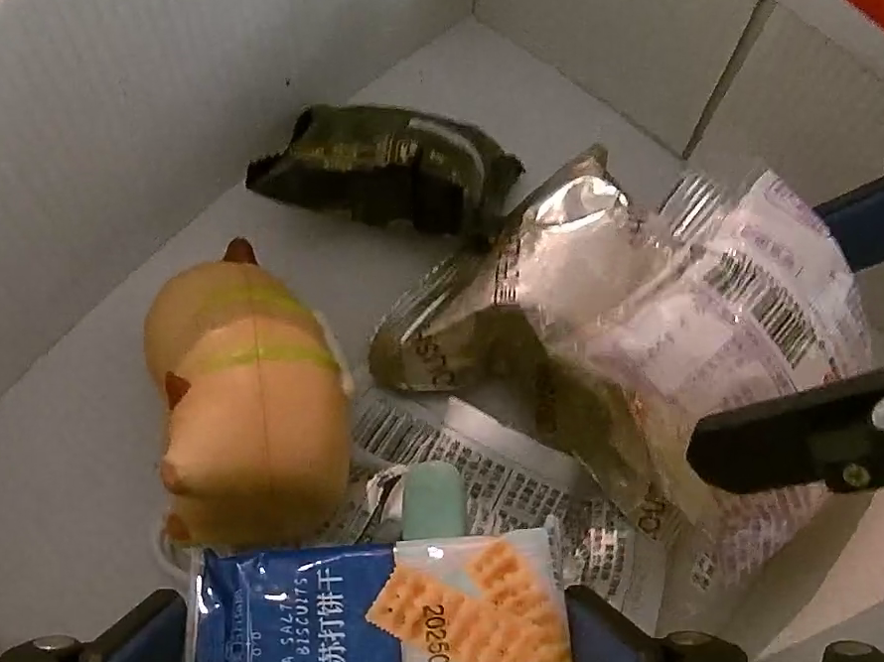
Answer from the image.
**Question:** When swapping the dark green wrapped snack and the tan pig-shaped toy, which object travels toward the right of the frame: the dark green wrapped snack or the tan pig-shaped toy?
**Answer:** The tan pig-shaped toy

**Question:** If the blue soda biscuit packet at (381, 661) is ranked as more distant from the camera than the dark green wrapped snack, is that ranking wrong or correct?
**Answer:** Wrong

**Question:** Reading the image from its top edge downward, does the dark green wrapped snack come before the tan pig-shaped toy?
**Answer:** Yes

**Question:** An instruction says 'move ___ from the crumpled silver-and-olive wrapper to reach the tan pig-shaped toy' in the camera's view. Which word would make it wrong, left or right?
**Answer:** Right

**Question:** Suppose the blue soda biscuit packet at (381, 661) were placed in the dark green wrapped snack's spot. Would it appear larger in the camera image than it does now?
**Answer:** No

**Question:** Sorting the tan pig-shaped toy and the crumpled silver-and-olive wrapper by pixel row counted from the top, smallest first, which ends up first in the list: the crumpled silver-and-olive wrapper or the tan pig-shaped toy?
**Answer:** The crumpled silver-and-olive wrapper

